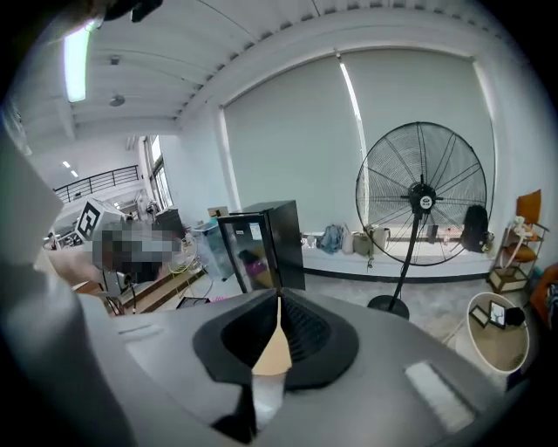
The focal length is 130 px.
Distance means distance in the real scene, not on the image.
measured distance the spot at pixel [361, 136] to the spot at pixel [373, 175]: 1.3 feet
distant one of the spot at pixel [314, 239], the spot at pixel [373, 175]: the spot at pixel [314, 239]
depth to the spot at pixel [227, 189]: 6.2 feet
